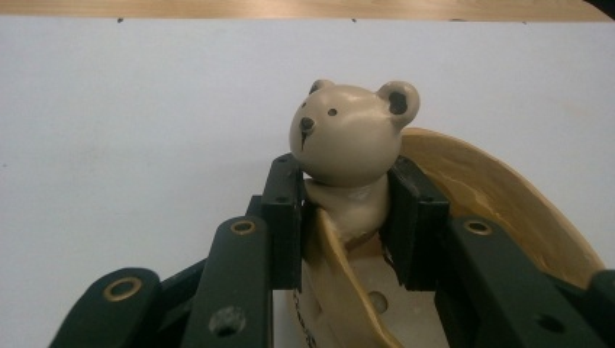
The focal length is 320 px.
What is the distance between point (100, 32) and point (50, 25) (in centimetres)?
3.7

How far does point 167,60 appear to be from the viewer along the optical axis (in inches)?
9.15

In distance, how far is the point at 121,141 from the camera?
18.3 cm

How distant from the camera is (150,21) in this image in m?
0.26

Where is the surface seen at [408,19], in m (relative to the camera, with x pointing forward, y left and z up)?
(0.334, -0.107, 0.165)

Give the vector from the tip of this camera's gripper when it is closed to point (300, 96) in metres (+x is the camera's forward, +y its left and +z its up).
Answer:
(0.115, 0.015, 0.058)

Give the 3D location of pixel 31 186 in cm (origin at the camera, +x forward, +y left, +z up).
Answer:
(15.9, 14.1, -0.6)

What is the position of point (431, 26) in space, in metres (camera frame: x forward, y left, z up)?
(0.312, -0.124, 0.147)

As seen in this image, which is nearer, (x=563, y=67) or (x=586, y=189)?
(x=586, y=189)

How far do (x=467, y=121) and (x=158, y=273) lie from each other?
0.743 feet

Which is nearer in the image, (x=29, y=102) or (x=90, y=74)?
(x=29, y=102)

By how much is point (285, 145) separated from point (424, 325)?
12.2 centimetres

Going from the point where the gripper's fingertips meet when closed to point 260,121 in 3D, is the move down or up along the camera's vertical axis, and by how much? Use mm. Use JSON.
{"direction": "up", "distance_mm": 37}

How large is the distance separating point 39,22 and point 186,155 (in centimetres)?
17.9

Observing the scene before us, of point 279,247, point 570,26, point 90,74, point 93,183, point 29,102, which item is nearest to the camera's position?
point 279,247

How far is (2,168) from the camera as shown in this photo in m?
0.16

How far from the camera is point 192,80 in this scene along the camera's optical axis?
222mm

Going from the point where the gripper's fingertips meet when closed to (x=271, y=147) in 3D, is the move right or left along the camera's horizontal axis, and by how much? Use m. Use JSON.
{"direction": "left", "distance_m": 0.032}

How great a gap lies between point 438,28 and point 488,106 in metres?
0.11

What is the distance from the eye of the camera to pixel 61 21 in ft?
0.80

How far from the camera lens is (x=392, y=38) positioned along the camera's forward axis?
11.48 inches

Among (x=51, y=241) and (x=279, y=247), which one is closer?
(x=279, y=247)

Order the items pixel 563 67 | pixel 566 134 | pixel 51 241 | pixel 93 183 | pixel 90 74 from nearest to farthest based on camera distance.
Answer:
pixel 51 241, pixel 93 183, pixel 90 74, pixel 566 134, pixel 563 67

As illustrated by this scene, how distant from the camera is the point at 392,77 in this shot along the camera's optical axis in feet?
0.84

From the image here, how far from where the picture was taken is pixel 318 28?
28.5 cm

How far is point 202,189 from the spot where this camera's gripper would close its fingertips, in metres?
0.09

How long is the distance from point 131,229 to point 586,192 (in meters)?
0.28
